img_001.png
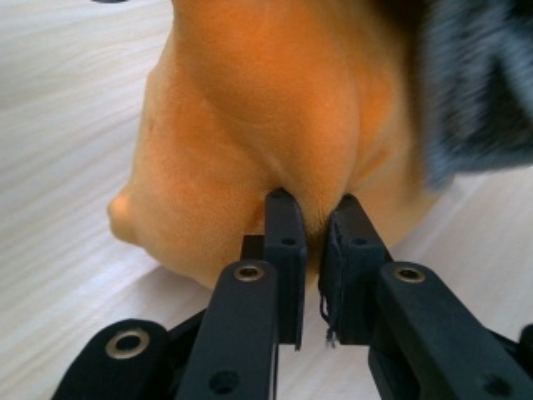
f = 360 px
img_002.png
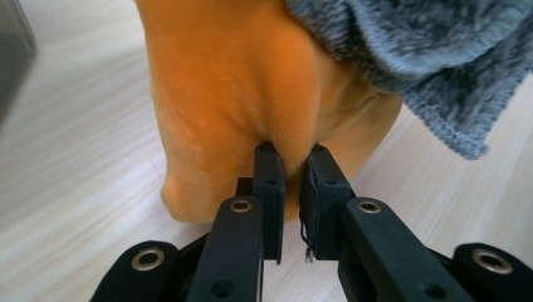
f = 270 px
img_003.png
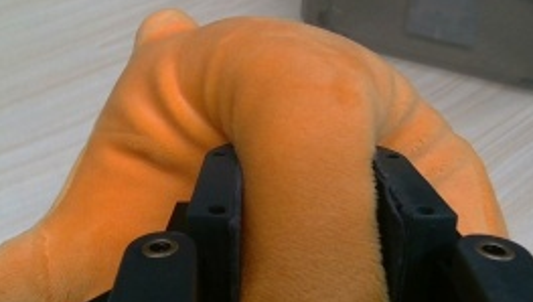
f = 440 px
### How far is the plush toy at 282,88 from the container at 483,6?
About 21.7 centimetres.

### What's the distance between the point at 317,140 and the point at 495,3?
Around 22.5 centimetres.

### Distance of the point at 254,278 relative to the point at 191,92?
I'd say 7.1 centimetres.

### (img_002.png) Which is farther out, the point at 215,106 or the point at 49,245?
The point at 49,245.

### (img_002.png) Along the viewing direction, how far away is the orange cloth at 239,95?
Maybe 10.6 centimetres.

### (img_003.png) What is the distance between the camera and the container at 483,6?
Maybe 26.4 centimetres.

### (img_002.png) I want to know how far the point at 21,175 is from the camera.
About 14.7 centimetres from the camera.

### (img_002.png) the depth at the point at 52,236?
About 13.5 centimetres from the camera.

